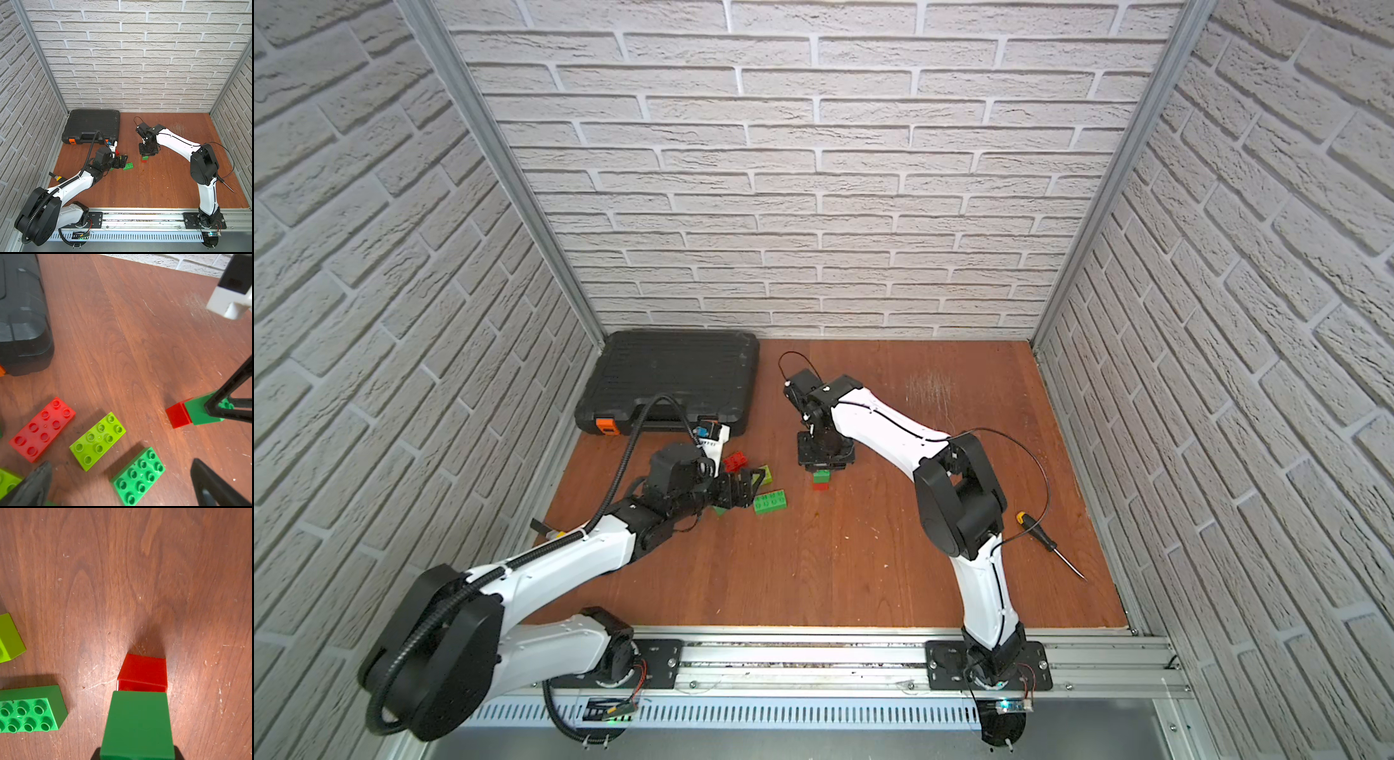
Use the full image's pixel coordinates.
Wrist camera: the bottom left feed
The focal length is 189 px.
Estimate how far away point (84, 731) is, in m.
0.186
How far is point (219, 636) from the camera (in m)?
0.140
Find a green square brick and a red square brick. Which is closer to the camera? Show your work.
Green square brick: at (138, 725), depth ≈ 9.3 cm
Red square brick: at (142, 668), depth ≈ 13.2 cm
Compare the depths: 9.3 < 13.2
Answer: green square brick
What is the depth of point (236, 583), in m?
0.127
